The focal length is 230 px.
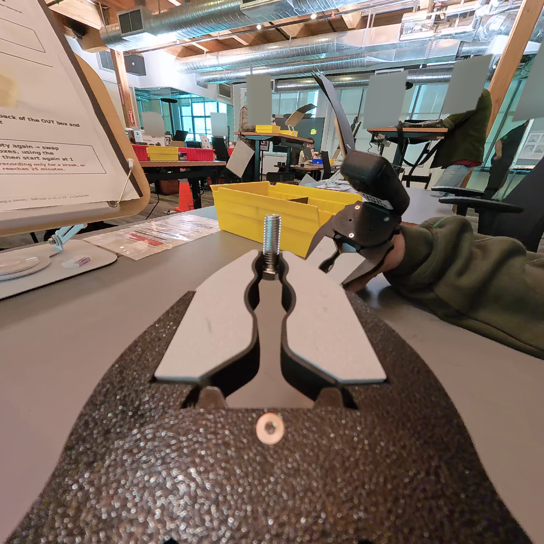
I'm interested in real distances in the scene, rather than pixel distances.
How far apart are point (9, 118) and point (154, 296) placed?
247mm

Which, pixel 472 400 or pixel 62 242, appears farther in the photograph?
pixel 62 242

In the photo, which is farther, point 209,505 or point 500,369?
point 500,369

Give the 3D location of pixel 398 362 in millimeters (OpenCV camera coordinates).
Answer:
(37, 26, 67)

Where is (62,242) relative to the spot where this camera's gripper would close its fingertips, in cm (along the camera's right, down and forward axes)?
(-35.6, -3.9, 24.4)

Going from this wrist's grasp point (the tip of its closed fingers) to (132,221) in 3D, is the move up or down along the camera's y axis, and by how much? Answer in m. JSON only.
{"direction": "up", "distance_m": 0.650}

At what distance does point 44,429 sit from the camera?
156 mm

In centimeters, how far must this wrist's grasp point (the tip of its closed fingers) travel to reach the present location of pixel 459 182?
338.8

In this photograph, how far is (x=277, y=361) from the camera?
0.22 metres

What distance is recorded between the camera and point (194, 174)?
2069 mm

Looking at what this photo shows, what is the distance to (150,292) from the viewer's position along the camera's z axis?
30.8 centimetres

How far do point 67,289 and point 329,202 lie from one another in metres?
0.53

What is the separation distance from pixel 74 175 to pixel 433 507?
15.82 inches

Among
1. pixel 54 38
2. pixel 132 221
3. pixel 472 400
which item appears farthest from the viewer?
pixel 132 221

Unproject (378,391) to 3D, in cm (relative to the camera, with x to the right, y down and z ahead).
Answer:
(2.8, 3.1, 6.0)

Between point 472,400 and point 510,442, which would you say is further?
point 472,400

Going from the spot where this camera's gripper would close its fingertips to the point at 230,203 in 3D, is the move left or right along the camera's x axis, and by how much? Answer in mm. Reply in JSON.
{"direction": "left", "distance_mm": 92}

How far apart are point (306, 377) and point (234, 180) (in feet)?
13.21

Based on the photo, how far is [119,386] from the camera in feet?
0.20

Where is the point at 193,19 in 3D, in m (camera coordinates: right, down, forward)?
(-1.220, -3.924, 3.541)

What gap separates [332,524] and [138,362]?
0.193 feet

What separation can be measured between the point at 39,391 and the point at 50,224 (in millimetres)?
190

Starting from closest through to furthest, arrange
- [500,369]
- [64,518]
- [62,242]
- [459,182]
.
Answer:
[64,518], [500,369], [62,242], [459,182]

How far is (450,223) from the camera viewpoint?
0.28m

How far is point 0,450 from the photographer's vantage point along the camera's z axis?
5.67 inches

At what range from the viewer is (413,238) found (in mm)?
281

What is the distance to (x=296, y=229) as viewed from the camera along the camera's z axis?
0.42m
